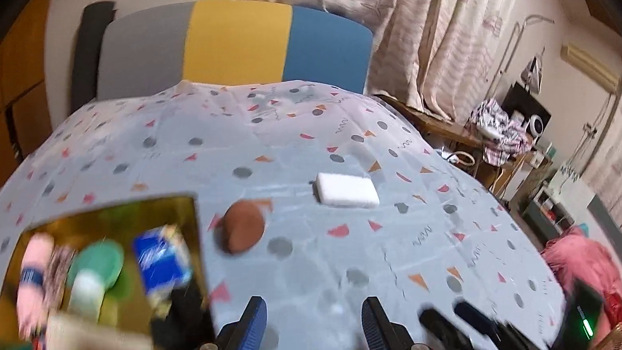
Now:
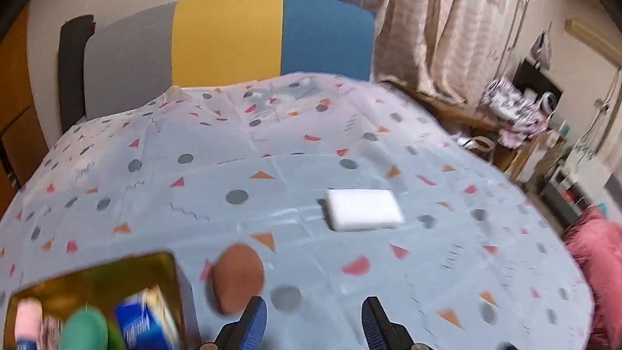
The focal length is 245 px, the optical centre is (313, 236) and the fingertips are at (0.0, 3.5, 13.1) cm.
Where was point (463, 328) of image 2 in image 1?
[429, 290]
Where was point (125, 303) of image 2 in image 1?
[144, 235]
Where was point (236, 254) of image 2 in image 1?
[241, 209]
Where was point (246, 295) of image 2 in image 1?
[249, 240]
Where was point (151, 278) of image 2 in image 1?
[170, 218]
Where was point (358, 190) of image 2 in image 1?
[344, 175]
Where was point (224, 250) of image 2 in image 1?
[231, 206]
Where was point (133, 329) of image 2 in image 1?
[150, 254]
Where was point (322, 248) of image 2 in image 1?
[312, 215]
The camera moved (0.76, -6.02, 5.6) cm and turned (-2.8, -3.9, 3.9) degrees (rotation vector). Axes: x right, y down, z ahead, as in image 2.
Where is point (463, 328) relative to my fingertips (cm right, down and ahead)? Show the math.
Match in image 1: (429, 290)
Lens distortion: too large to triangulate
Depth ≈ 23.8 cm
Right of the camera ≈ 17.8 cm
Down from the camera ≈ 10.9 cm
Offset = (right, down, depth) − fingertips = (17.8, 10.9, 23.8) − (0.0, 3.5, 13.1) = (17.8, 7.4, 10.7) cm
Between the fingers? no
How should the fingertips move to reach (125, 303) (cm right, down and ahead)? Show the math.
Match in image 1: (144, 235)
Lens distortion: too large to triangulate
Depth ≈ 16.7 cm
Right of the camera ≈ -16.9 cm
Down from the camera ≈ 6.0 cm
Offset = (right, down, depth) − fingertips = (-16.9, 6.0, 16.7) − (0.0, 3.5, 13.1) = (-16.9, 2.5, 3.6) cm
Between the fingers? no
